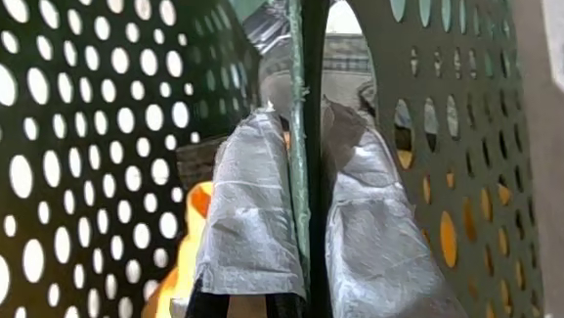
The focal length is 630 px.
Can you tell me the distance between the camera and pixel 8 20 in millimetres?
202

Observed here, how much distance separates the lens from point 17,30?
0.674 ft

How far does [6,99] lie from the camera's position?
0.668 ft

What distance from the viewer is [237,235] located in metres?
0.098

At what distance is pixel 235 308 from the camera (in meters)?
0.084

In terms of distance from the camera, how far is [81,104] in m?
0.240
